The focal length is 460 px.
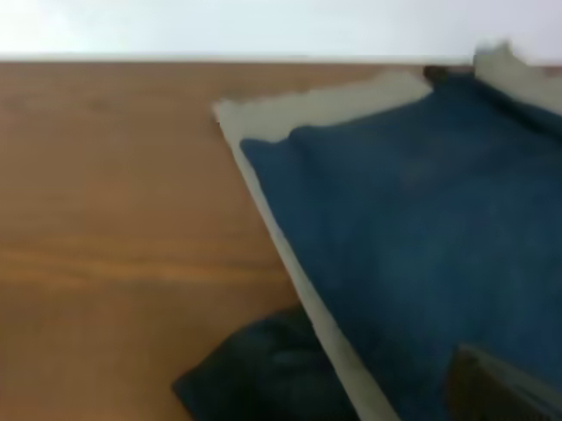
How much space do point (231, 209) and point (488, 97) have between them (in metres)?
0.278

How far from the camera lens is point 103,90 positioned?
1.622ft

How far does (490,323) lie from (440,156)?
6.43 inches

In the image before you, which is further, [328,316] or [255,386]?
[328,316]

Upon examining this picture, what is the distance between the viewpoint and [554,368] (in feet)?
0.941

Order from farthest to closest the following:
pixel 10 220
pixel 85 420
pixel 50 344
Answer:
pixel 10 220
pixel 50 344
pixel 85 420

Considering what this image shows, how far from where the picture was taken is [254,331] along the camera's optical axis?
0.300 meters

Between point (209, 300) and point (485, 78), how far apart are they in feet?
1.255

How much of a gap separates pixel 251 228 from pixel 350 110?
0.185m

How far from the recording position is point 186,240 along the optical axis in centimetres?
35.6

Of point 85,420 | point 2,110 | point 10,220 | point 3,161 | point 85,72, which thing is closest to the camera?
point 85,420

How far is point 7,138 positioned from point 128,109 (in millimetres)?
126

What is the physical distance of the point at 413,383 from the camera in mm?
281

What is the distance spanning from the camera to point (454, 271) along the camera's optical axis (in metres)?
0.335

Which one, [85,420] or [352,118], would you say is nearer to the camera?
[85,420]

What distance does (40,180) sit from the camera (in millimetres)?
385

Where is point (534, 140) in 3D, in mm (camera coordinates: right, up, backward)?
(208, 58, -412)

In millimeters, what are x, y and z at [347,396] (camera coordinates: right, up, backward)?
(38, -109, -274)

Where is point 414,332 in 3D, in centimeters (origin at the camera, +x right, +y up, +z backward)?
(8.3, -7.8, -30.3)

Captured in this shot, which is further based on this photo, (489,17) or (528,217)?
(489,17)

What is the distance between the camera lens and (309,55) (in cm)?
56.5

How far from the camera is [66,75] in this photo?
51.2 centimetres

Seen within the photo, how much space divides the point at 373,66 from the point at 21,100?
16.15 inches
